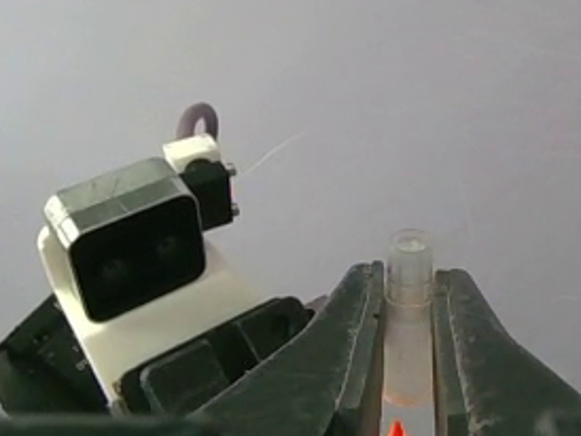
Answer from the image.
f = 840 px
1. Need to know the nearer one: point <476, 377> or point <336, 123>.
Point <476, 377>.
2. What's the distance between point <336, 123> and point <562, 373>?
318 mm.
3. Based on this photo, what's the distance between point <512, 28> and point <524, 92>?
57 mm.
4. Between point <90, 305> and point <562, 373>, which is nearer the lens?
Point <90, 305>.
